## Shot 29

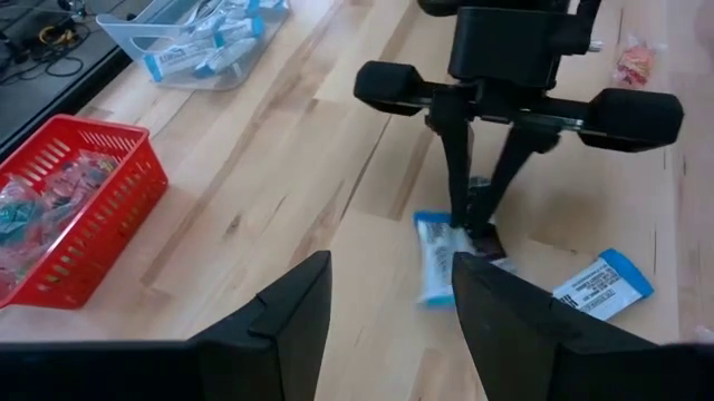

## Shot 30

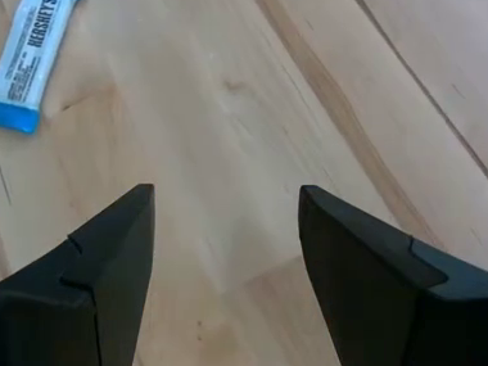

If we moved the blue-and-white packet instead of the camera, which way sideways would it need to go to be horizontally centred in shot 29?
Left

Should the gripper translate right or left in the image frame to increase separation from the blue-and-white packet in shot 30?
Right

